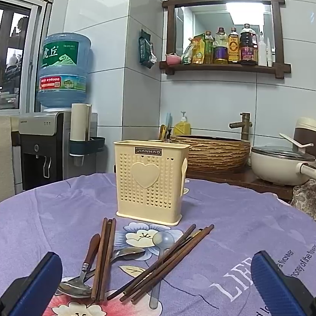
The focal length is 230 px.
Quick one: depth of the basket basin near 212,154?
roughly 37.1 inches
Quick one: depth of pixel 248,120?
roughly 46.5 inches
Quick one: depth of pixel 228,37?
roughly 46.4 inches
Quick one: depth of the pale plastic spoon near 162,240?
roughly 15.1 inches
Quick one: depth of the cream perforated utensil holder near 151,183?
roughly 17.7 inches
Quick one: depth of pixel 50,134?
roughly 38.1 inches
